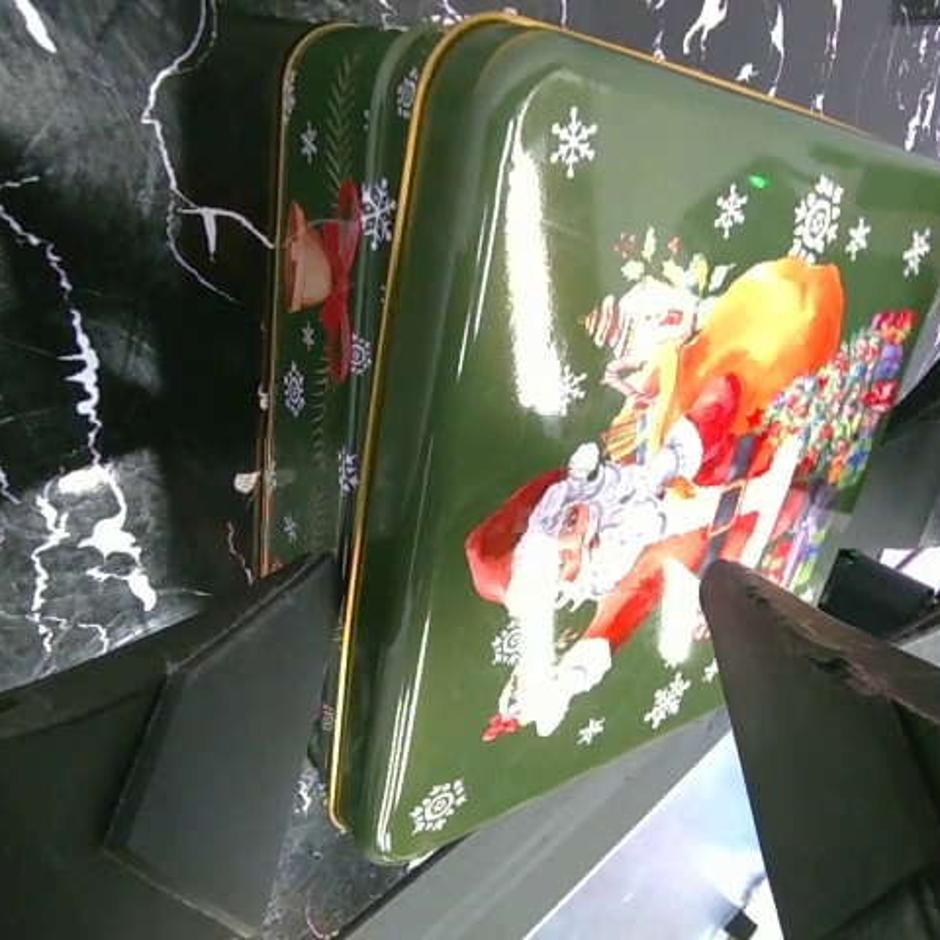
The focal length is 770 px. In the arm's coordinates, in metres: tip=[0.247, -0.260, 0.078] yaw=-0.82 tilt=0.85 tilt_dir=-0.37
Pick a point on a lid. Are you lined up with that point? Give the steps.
Lid: at (664, 284)
Spot straight below the gripper: (519, 576)
Error right in the picture ~ 0.028 m
Error up in the picture ~ 0.053 m
Picture right, in the arm's axes = (cos(yaw), sin(yaw)) = (cos(-0.82), sin(-0.82)) = (0.682, -0.731)
Picture up, in the arm's axes = (-sin(yaw), cos(yaw)) = (0.731, 0.682)
Move = error right * picture right + error up * picture up = 0.028 * (0.682, -0.731) + 0.053 * (0.731, 0.682) = (0.058, 0.016) m
Target = tip + move = (0.247, -0.260) + (0.058, 0.016) = (0.305, -0.244) m
Distance to move = sqrt(0.058**2 + 0.016**2) = 0.060 m
Lined up (within 0.02 m)? 0.060 >= 0.02, so no
